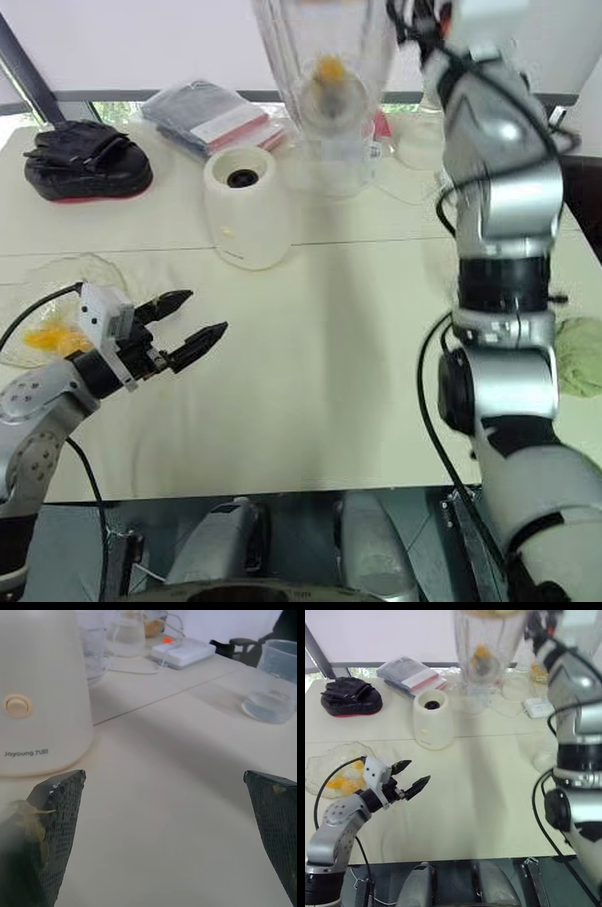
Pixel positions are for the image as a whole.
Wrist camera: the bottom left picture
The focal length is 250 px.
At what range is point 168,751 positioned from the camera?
312 mm

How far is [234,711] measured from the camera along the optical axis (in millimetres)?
437

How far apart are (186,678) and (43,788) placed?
0.494m

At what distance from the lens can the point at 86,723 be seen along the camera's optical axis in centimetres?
26.8

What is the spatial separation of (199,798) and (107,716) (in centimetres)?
18.4

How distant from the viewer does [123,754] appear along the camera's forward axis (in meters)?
0.297

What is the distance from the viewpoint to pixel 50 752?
24.2 cm

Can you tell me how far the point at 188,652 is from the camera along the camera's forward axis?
0.570 m

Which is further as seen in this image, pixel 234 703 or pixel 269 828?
pixel 234 703

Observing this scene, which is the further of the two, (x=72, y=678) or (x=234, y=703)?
(x=234, y=703)

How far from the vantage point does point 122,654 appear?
1.796 ft

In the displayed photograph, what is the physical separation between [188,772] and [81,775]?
0.201 meters

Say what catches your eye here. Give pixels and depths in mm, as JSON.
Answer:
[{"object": "measuring cup", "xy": [284, 684], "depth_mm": 375}]

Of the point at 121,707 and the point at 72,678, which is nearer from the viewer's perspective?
the point at 72,678

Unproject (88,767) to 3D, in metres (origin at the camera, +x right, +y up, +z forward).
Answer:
(-0.068, -0.010, 0.273)

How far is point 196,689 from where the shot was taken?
0.481 m

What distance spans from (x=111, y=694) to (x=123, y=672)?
10.6 cm

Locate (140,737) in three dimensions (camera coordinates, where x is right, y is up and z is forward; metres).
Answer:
(-0.011, 0.029, 0.328)
